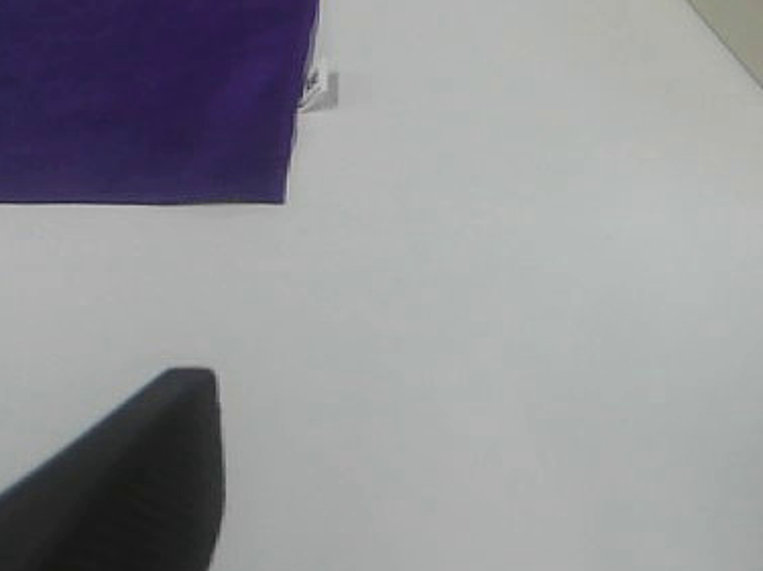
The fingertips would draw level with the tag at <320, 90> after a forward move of 36.6 centimeters.
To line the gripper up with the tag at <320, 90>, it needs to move 7.9 centimeters left.
